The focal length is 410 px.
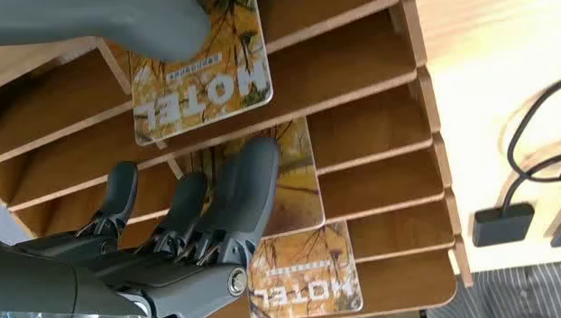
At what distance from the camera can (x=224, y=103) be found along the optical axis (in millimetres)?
124

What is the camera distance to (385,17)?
0.150 metres

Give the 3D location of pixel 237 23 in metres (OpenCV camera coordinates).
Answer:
(-0.014, -0.042, 0.128)

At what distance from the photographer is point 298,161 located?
0.155 meters

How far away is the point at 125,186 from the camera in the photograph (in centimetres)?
15.6

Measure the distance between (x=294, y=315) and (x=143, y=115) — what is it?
10.8cm

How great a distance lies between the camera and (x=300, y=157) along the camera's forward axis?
0.155m

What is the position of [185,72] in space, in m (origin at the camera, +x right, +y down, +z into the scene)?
(-0.031, -0.028, 0.130)

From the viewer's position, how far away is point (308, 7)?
0.431ft

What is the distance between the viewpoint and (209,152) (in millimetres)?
165

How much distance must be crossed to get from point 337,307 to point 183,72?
11.5 cm

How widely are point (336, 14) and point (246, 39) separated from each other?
2.8 centimetres

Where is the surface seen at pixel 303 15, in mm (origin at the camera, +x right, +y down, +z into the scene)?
(7, -45, 130)

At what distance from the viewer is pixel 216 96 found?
12.5 centimetres

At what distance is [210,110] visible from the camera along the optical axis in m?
0.125
